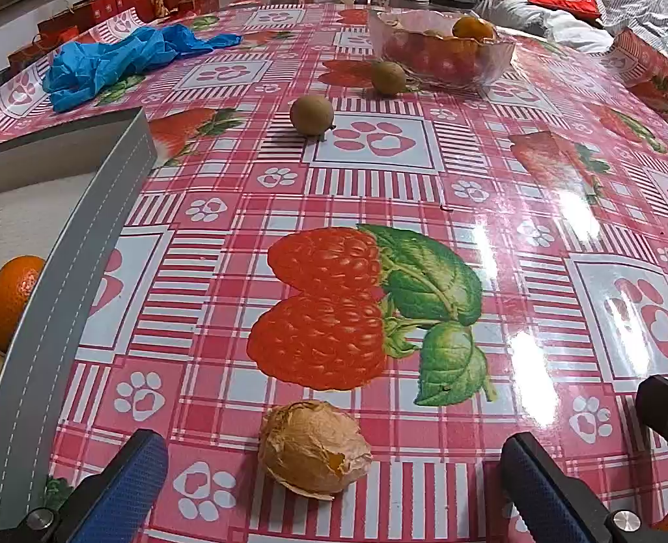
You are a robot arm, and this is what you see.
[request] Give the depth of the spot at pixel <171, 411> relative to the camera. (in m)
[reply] 0.116m.
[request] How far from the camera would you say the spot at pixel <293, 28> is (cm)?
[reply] 43.6cm.
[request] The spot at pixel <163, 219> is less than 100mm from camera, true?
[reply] No.
